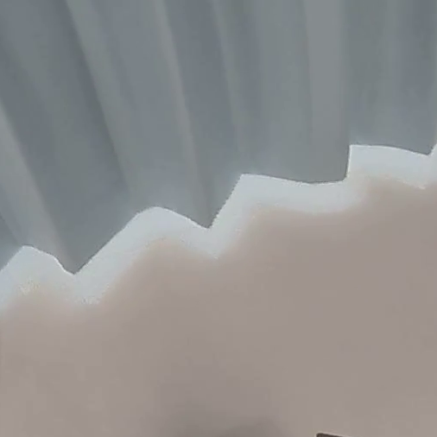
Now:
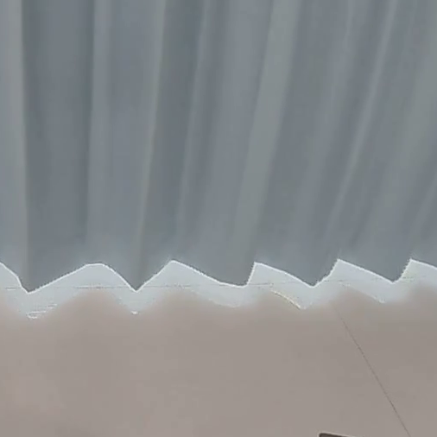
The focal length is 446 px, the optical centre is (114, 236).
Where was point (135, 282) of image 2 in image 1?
[204, 218]
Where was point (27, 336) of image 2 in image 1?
[90, 331]
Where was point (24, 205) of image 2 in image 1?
[27, 170]
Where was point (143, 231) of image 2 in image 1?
[196, 150]
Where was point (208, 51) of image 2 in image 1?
out of view
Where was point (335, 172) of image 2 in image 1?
out of view
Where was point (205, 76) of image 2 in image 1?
out of view
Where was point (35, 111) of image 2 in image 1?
out of view
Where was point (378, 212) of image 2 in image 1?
out of view
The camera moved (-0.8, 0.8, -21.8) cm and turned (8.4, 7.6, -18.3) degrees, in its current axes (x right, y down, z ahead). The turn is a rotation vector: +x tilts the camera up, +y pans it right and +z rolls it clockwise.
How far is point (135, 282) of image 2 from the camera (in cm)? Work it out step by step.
In image 1: (204, 218)
Lens distortion: small
Without the rotation = (204, 218) rotated by (-8.4, -7.6, 18.3) degrees = (136, 302)
Disparity in y = 302 − 282 = 20 px
Pixels from centre = 302 − 236 = 66 px
Depth = (focal length × move down − pixels from centre × move ahead) / disparity = (446 × 0.8 − 66 × (-21.8)) / 20 = (356.8 − (-1438.8)) / 20 = 1795.6 / 20 = 89.8 cm
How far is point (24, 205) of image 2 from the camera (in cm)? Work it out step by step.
In image 1: (27, 170)
Lens distortion: small
Without the rotation = (27, 170) rotated by (-8.4, -7.6, 18.3) degrees = (-18, 200)
Disparity in x = -18 − 24 = -42 px
Pixels from centre = -18 − 114 = -132 px
Depth = (focal length × move right − pixels from centre × move ahead) / disparity = (446 × (-0.8) − (-132) × (-21.8)) / (-42) = (-356.8 − 2877.6) / (-42) = -3234.4 / (-42) = 77.0 cm
